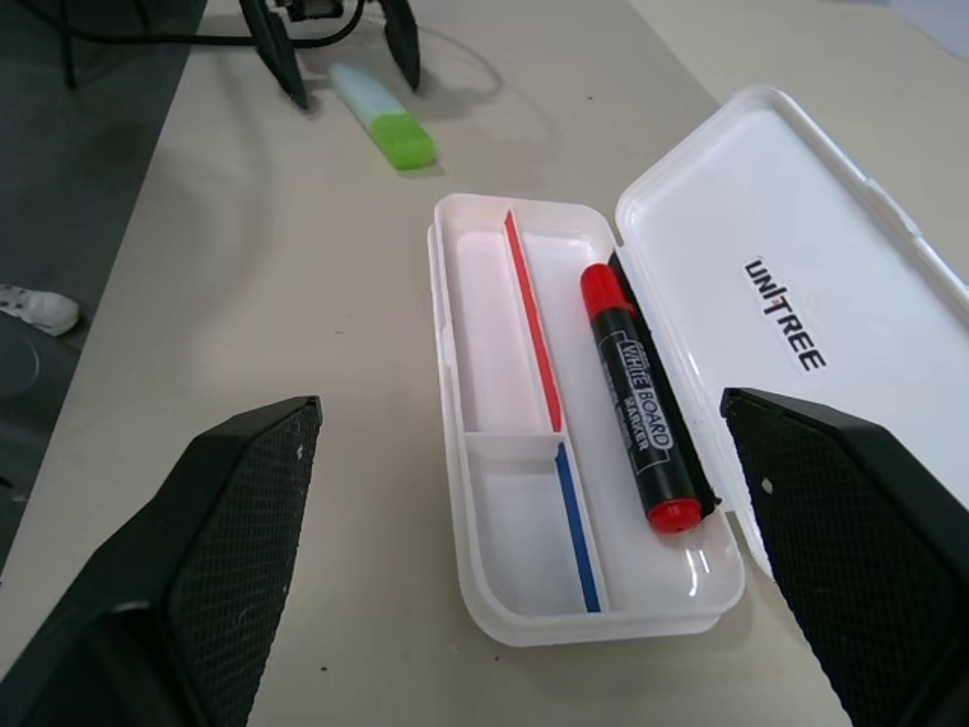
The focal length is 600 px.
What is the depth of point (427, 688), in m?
0.171
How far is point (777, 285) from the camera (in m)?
0.224
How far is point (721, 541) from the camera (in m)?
0.202
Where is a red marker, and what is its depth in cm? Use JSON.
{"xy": [668, 496], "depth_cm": 20.2}
